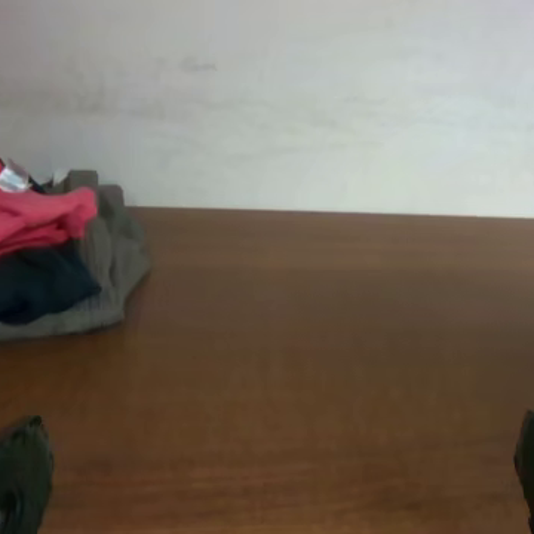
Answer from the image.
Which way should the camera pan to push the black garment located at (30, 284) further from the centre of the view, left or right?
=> Right
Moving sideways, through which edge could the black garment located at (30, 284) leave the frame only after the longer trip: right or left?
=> Right
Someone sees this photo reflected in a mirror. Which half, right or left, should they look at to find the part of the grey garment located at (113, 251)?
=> Right
